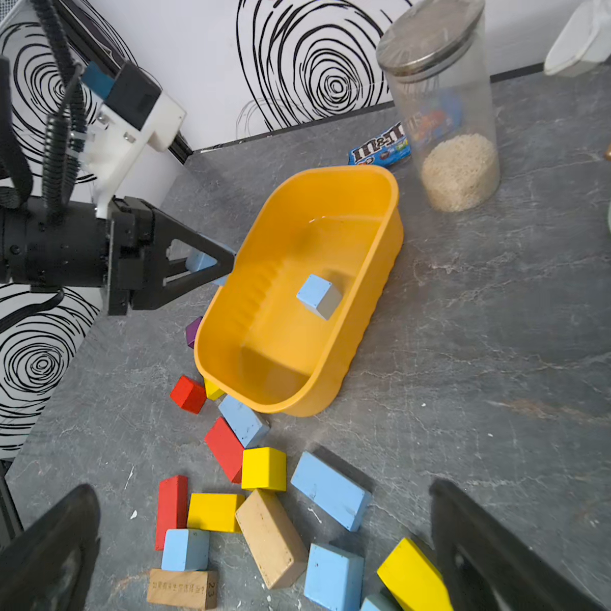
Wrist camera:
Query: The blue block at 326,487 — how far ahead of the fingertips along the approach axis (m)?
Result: Something like 0.122 m.
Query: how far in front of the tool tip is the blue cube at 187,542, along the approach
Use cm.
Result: 12.2 cm.
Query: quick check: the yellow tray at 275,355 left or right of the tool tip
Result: Pretty sure it's right.
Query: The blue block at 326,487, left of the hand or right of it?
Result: Right, no doubt.
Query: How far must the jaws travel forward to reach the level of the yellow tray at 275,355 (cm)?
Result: Something like 25.3 cm.
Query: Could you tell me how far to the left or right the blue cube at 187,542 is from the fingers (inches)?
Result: Just about 2.7 in to the left.
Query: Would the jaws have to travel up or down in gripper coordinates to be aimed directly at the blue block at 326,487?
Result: For pointing at the blue block at 326,487, the required vertical shift in the gripper's own frame is down.
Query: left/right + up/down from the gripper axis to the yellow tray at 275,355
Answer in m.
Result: Shift 0.011 m to the right and 0.129 m down.
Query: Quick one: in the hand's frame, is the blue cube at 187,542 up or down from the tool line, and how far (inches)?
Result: The up/down move of the end effector in its own frame that lines it up with the blue cube at 187,542 is 9.0 in down.
